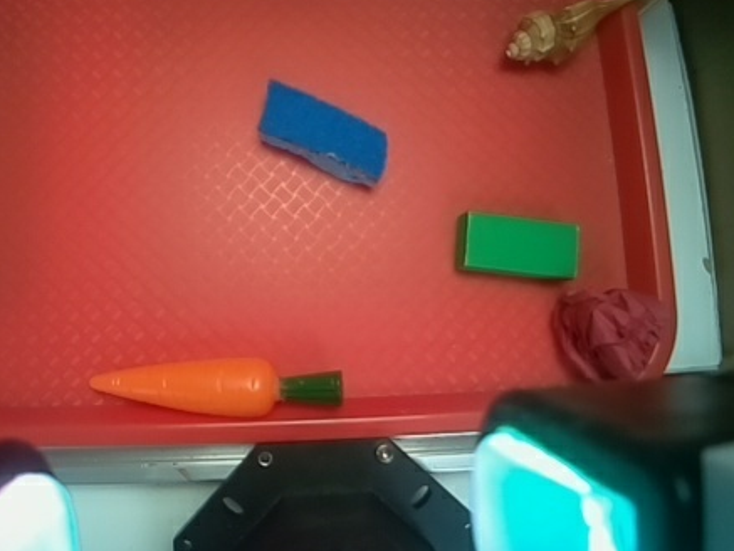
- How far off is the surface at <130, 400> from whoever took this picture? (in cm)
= 26.1
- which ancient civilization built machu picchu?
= the inca built machu picchu in the 15th century.
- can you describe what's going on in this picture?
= a few small items are spread out on a red textured tray, including a carrot, a green block, a blue spongy piece, a crumpled dark red ball and a spiral shell. parts of a black gripper with glowing cyan areas show along the bottom edge.
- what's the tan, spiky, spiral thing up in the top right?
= a seashell
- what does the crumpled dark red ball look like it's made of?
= crumpled paper
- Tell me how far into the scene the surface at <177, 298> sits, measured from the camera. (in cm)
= 26.8
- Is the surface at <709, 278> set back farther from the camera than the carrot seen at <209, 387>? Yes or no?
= yes
